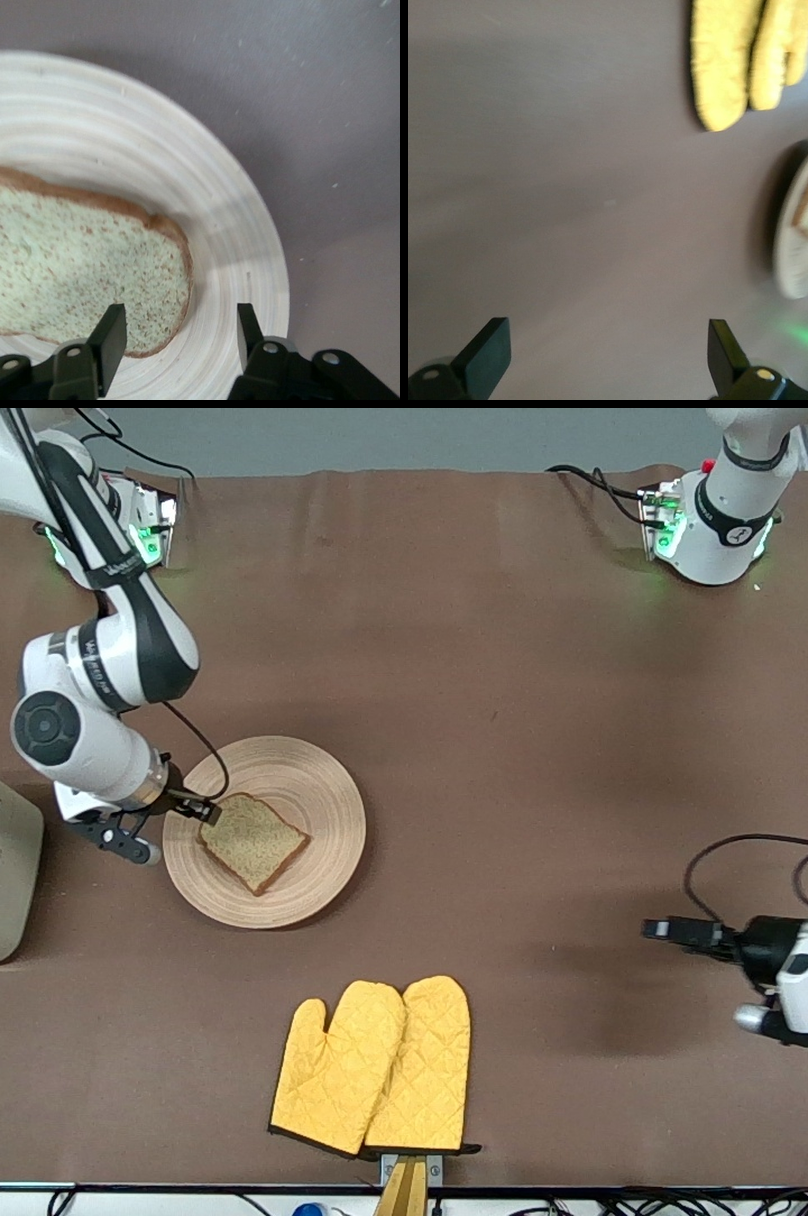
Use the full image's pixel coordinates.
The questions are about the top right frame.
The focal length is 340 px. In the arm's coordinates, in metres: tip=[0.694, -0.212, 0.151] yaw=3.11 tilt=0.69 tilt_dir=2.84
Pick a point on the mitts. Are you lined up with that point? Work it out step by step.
Mitts: pixel (749, 56)
Spot straight below the gripper: (507, 255)
Error right in the picture ≈ 0.303 m
Error up in the picture ≈ 0.177 m
Picture right, in the arm's axes = (cos(yaw), sin(yaw)) = (cos(3.11), sin(3.11)) = (-1.000, 0.032)
Picture up, in the arm's axes = (-sin(yaw), cos(yaw)) = (-0.032, -1.000)
Move = error right * picture right + error up * picture up = 0.303 * (-1.000, 0.032) + 0.177 * (-0.032, -1.000) = (-0.309, -0.167) m
New position = tip + move = (0.694, -0.212) + (-0.309, -0.167) = (0.385, -0.379) m
Length of the move = sqrt((-0.309)^2 + (-0.167)^2) = 0.351 m
Lined up (within 0.02 m)? 0.351 >= 0.02, so no
